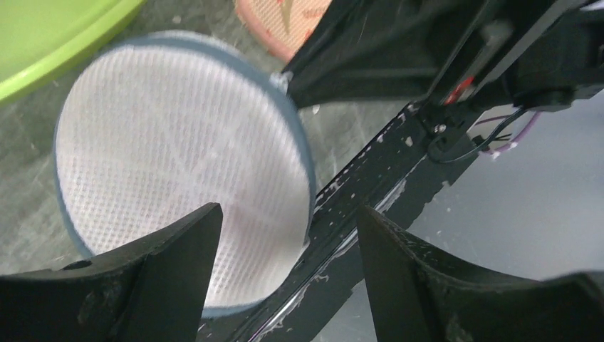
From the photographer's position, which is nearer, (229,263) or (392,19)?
(392,19)

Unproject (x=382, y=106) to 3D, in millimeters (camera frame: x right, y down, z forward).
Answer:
(97, -79, 367)

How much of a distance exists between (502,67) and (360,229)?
0.094 metres

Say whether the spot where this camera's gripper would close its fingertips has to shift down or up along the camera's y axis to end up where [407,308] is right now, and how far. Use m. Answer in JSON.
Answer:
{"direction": "down", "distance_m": 0.018}

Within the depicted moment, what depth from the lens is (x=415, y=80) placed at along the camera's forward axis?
151mm

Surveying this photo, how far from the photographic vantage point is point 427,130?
0.385 m

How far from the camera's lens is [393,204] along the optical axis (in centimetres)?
37.4

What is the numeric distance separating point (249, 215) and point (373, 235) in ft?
0.236

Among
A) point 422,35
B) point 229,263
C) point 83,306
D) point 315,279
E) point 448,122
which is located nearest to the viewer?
point 83,306

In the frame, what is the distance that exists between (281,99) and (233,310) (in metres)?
0.128

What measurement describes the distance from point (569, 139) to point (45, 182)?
69.0cm

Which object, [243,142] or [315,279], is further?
[315,279]

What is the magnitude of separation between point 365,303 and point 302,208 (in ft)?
0.870

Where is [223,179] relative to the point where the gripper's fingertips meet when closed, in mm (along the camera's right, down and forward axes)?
(-34, -14, 10)

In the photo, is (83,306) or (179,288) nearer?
(83,306)

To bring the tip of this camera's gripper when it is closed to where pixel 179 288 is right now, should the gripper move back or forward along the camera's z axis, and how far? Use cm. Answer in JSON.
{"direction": "back", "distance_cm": 5.0}

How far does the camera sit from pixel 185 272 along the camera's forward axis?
103 millimetres

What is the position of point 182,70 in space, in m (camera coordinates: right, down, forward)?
(-0.055, -0.048, 0.143)

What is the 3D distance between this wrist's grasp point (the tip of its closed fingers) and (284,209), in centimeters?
0.9

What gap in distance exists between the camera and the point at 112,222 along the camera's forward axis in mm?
177

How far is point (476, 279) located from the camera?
62 millimetres

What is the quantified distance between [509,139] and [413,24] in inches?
16.28

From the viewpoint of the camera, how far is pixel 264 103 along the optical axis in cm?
14.2

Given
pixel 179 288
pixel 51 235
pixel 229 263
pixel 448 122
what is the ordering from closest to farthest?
pixel 179 288
pixel 229 263
pixel 51 235
pixel 448 122

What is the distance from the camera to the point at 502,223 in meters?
0.445

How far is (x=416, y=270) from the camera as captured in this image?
0.074m

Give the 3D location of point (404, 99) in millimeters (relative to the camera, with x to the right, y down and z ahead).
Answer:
(54, -38, 160)
